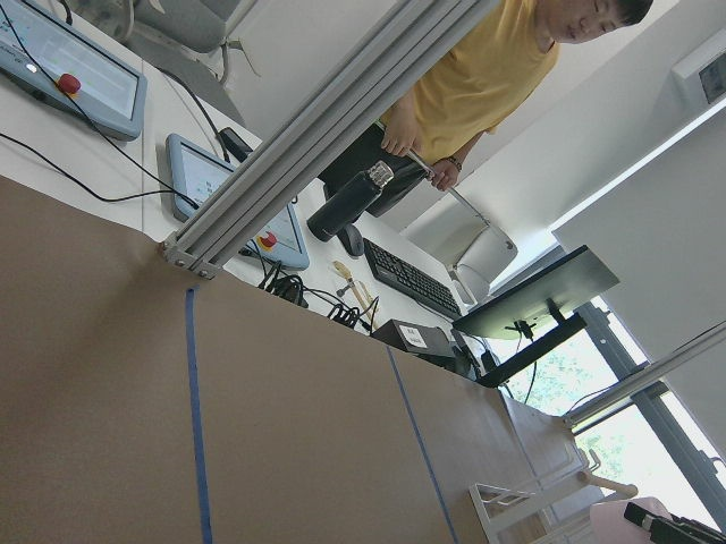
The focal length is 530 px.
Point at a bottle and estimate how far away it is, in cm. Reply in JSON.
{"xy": [342, 210], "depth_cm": 119.8}
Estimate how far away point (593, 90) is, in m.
2.267
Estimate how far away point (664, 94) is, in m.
2.406
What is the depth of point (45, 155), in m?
0.722
